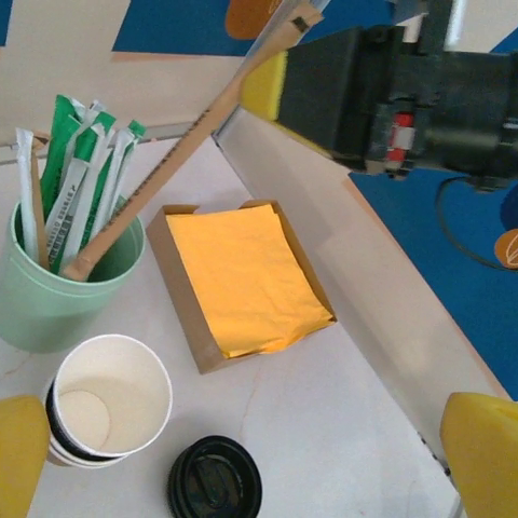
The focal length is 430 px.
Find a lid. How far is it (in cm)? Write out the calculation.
Location: (213, 477)
Edges: (169, 476), (259, 476)
Apparent span = 259 - 169 = 90 px
Real span ≈ 9.2 cm
Depth = focal length × real span / apparent span = 430 × 9.2 / 90 = 44.0 cm
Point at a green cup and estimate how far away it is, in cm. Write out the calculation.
Location: (43, 312)
Edges: (1, 260), (113, 294)
Apparent span = √((113 - 1)² + (294 - 260)²) = 117 px
Real span ≈ 9.1 cm
Depth = focal length × real span / apparent span = 430 × 9.1 / 117 = 33.4 cm
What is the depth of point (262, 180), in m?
0.78
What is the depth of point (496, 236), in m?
0.56
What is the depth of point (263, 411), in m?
0.53
